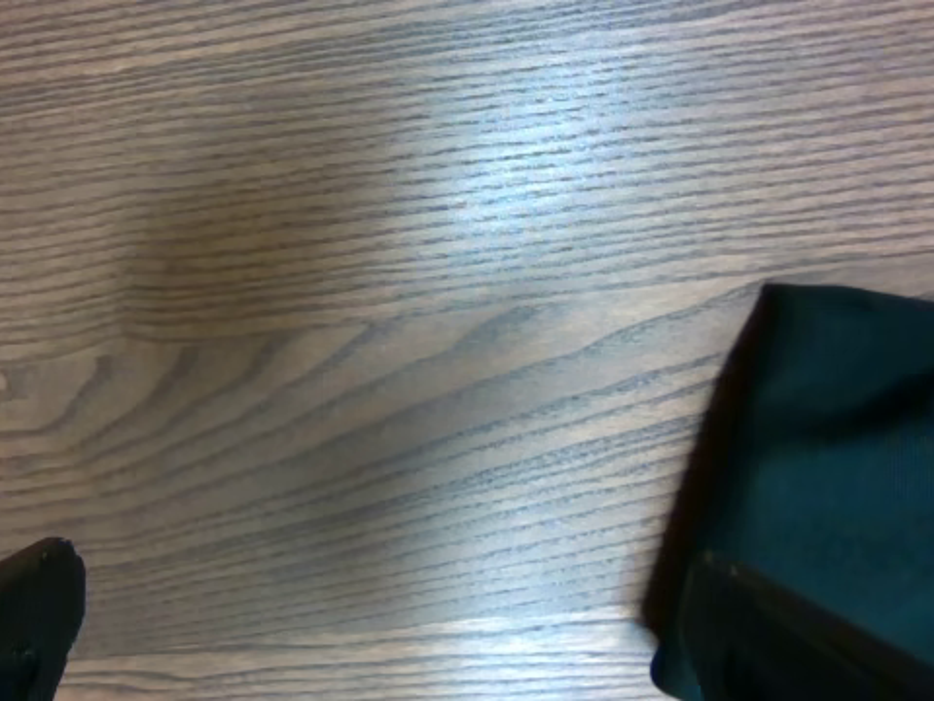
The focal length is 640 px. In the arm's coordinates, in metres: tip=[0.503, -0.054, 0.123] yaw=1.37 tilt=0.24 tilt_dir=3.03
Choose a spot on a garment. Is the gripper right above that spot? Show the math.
Garment: pixel (855, 505)
Where the gripper would land: (393, 372)
Offset right in the image ≈ 0.164 m
Offset up in the image ≈ -0.045 m
Image right, in the arm's axes = (cos(yaw), sin(yaw)) = (cos(1.37), sin(1.37)) = (0.199, 0.980)
Image up, in the arm's axes = (-sin(yaw), cos(yaw)) = (-0.980, 0.199)
Move = offset right × image right + offset up × image up = 0.164 × (0.199, 0.980) + (-0.045) × (-0.980, 0.199) = (0.077, 0.152) m
Goal = tip + move = (0.503, -0.054) + (0.077, 0.152) = (0.580, 0.098) m
Length of the move = √(0.077² + 0.152²) = 0.170 m
Lined up (within 0.02 m)? 0.170 ≥ 0.02, so no
